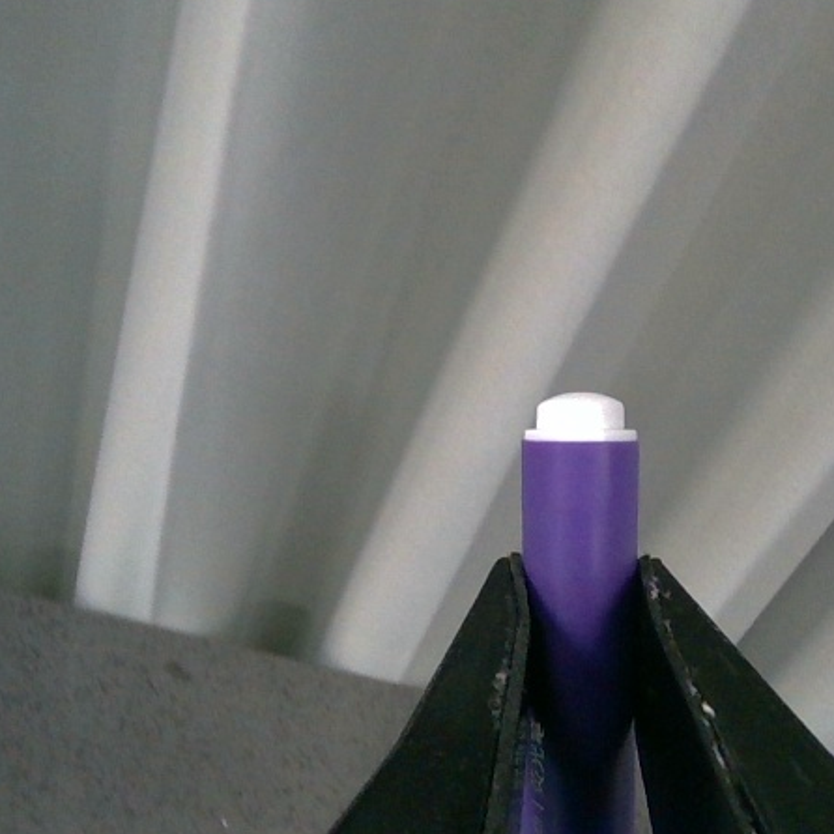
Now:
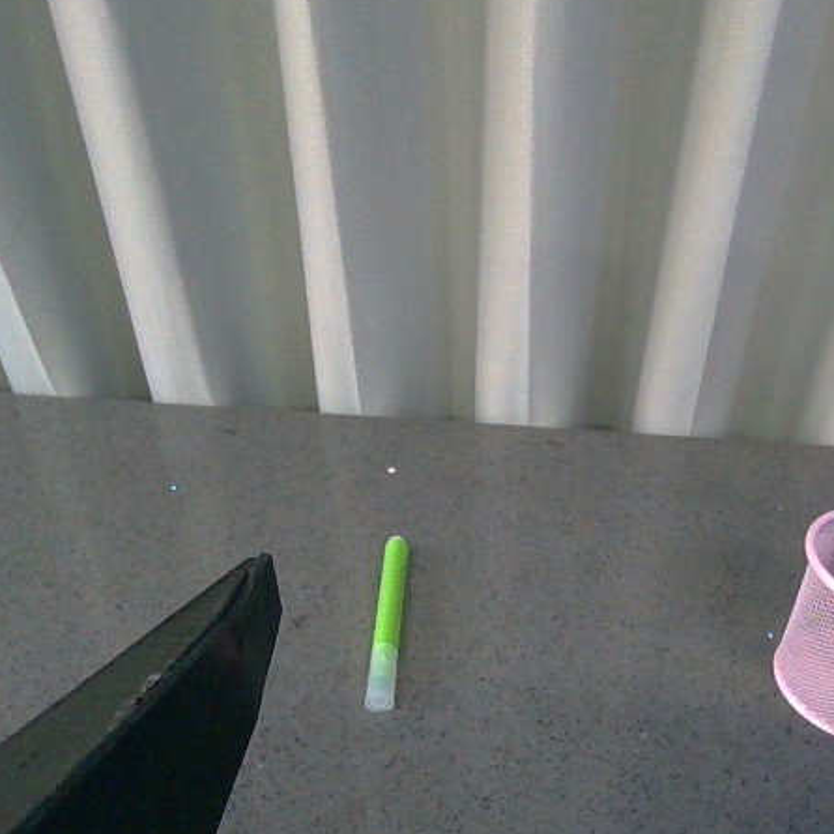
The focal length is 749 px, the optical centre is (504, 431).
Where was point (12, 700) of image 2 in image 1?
out of view
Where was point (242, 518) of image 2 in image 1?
out of view
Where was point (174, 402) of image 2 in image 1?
out of view
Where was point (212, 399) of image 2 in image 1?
out of view
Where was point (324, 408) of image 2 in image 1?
out of view
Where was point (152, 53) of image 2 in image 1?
out of view
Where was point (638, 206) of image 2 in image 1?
[397, 350]
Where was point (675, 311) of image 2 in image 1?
[416, 520]
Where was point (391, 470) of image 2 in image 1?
out of view
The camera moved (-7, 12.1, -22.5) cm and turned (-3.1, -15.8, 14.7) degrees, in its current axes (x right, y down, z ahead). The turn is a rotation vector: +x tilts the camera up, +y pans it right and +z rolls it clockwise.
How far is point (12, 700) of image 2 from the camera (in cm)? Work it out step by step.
Match in image 1: out of view, so can't triangulate
Depth ≈ 40.4 cm
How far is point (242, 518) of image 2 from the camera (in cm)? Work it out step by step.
Match in image 1: out of view, so can't triangulate
Depth ≈ 54.9 cm
